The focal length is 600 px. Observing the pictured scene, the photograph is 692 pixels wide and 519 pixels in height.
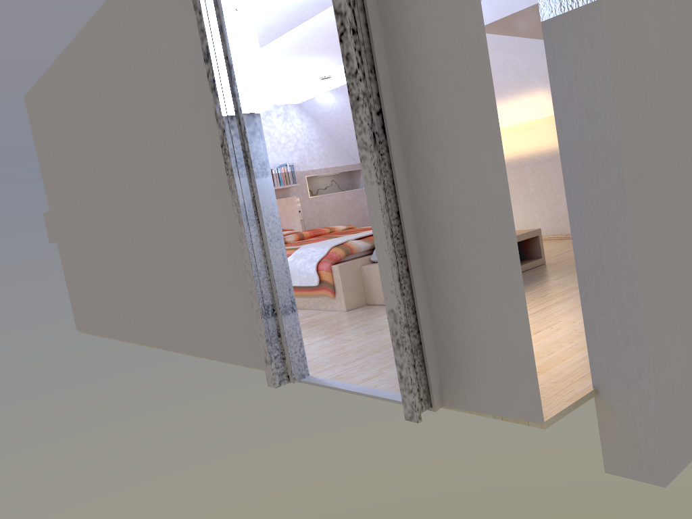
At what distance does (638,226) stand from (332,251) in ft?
9.48

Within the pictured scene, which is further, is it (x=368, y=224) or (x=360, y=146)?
(x=368, y=224)

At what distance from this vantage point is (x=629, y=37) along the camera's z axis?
2.00 metres

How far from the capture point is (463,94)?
193 cm

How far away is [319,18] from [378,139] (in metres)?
3.37

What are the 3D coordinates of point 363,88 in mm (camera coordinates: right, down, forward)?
(59, -585, 2046)

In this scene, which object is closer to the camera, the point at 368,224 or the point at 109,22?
the point at 109,22

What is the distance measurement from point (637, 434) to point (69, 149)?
4833 mm

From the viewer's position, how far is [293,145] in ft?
26.1

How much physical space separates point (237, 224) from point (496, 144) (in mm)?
1410

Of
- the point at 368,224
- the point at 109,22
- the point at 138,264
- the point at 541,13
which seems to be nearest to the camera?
the point at 541,13

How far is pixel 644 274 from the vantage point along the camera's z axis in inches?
79.1

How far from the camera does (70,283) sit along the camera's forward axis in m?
6.00

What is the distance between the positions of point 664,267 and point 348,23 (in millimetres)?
1389

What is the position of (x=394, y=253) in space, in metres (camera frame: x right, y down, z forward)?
(0.18, -0.02, 2.18)

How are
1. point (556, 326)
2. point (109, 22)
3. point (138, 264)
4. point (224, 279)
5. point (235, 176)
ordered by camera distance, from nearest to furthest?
point (235, 176) < point (556, 326) < point (224, 279) < point (109, 22) < point (138, 264)

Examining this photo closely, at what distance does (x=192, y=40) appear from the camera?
3.19 metres

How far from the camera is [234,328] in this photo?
137 inches

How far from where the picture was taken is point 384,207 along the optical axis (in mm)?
2092

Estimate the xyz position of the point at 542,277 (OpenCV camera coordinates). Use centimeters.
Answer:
(148, 13, 450)

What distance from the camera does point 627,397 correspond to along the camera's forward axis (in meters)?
2.09

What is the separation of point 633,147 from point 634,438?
1007 mm

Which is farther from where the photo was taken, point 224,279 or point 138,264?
point 138,264
